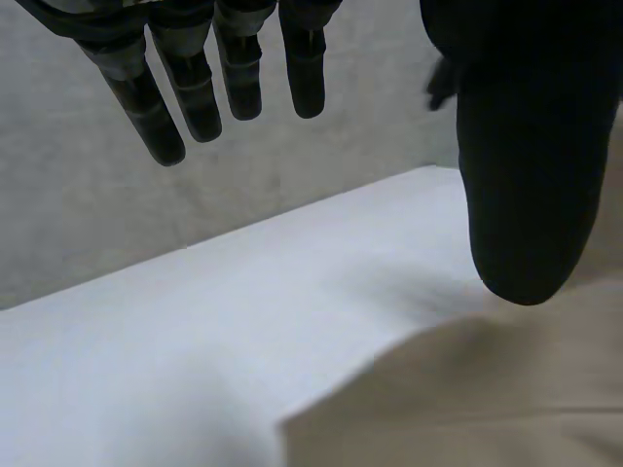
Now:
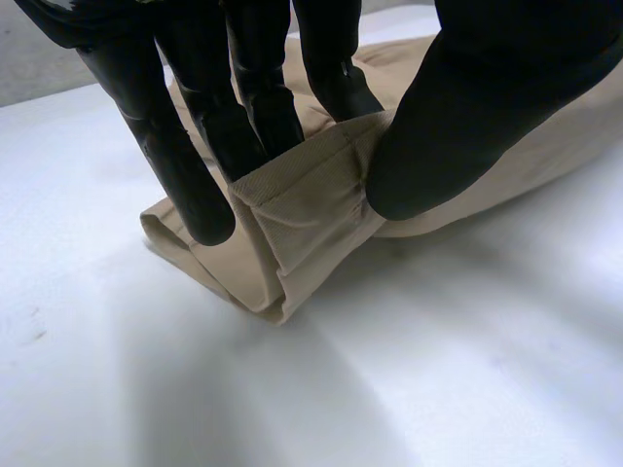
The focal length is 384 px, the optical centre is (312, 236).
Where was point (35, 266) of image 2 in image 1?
out of view
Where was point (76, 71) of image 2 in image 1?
[101, 261]
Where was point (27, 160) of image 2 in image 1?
[30, 387]
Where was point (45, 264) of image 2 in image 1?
out of view
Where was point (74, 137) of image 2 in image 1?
[88, 351]
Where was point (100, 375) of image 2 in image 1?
out of view
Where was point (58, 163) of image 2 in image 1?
[64, 395]
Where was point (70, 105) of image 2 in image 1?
[90, 301]
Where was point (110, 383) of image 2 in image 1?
out of view
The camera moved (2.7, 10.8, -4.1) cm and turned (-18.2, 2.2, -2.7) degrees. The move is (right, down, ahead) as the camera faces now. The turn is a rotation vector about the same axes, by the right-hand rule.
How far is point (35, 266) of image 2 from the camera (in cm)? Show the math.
Match in image 1: out of view, so can't triangulate
Estimated depth ≈ 31.4 cm
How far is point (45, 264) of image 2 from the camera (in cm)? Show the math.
Match in image 1: out of view, so can't triangulate
Estimated depth ≈ 31.5 cm
